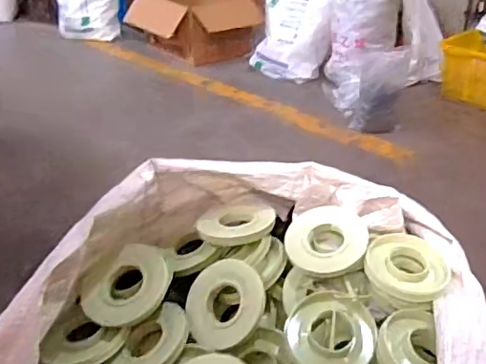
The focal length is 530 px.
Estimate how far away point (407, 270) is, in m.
0.814
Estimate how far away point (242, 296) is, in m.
0.801
